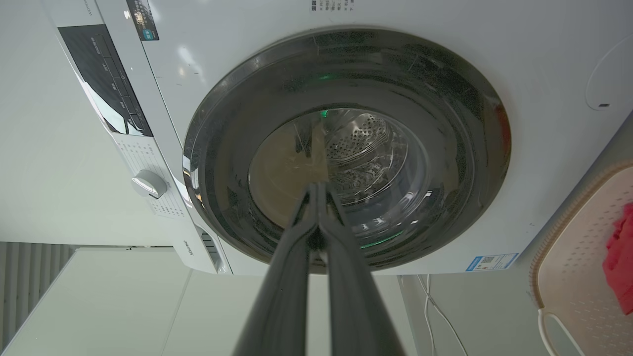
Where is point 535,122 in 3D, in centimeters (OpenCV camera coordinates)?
(34.2, -8.1, 36.6)

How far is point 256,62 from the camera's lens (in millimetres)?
285

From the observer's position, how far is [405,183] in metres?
0.437

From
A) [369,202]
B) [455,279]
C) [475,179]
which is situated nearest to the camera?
[475,179]

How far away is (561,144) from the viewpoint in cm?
39.1

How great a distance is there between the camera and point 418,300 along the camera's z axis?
1257mm

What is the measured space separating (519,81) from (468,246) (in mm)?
362

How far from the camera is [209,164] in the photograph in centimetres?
35.6

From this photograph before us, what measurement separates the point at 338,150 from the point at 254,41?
0.706 ft

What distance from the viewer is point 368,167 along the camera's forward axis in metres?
0.455

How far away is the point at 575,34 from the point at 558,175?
254 mm

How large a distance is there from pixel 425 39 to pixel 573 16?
20.0 cm

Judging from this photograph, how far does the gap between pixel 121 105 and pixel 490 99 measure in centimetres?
53.0

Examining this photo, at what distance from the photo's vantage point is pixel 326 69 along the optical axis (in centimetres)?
27.7

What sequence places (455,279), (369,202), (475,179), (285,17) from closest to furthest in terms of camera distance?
(285,17) < (475,179) < (369,202) < (455,279)

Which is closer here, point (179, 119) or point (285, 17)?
point (285, 17)

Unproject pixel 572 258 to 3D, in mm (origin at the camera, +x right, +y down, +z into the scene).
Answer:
(430, 139, 384)

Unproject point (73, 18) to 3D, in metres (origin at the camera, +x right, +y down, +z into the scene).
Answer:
(-0.323, -0.211, 0.310)

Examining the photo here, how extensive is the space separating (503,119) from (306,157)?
294mm

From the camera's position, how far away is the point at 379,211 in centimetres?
50.0

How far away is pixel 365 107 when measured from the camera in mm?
310

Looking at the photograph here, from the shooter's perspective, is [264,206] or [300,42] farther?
[264,206]

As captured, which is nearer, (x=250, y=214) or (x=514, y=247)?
(x=250, y=214)
